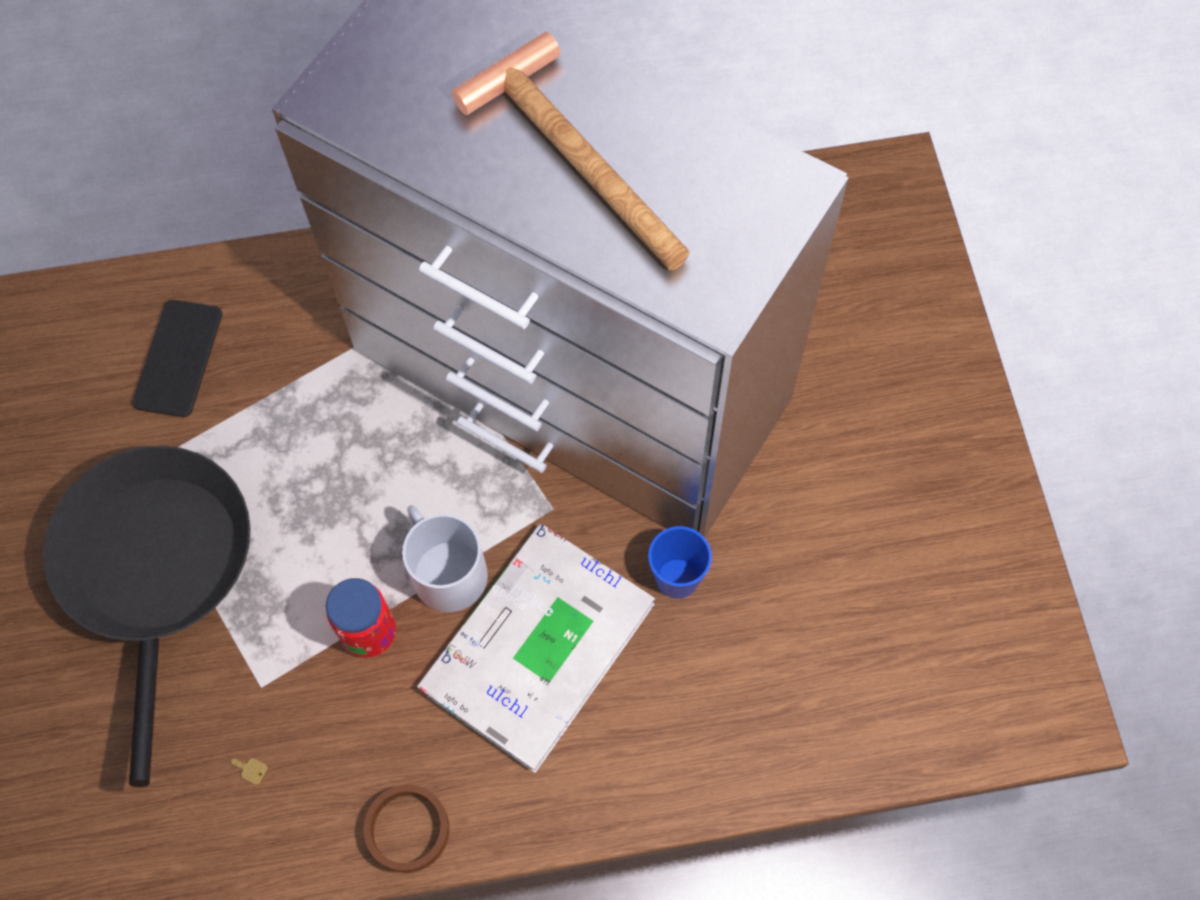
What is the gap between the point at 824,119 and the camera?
2811 mm

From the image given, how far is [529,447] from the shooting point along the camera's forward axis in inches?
70.10

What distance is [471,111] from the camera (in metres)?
1.395

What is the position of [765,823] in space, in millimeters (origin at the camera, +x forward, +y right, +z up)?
(1617, 182, -410)

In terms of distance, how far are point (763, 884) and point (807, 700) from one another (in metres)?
0.703

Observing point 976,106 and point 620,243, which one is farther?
point 976,106

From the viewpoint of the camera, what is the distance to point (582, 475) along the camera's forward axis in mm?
1757

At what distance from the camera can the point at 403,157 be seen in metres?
1.387

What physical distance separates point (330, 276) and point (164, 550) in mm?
387

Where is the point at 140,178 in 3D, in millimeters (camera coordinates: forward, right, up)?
(2777, -867, 512)

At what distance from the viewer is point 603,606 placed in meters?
1.692

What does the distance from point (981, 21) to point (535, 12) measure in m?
0.880

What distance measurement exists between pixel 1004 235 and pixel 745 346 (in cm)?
153.1

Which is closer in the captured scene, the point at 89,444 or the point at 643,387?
the point at 643,387

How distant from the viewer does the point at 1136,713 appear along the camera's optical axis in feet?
7.731

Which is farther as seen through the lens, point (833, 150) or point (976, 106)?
point (976, 106)

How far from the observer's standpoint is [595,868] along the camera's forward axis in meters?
2.272

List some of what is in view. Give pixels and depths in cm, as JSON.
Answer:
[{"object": "mug", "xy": [444, 561], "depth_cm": 173.5}]
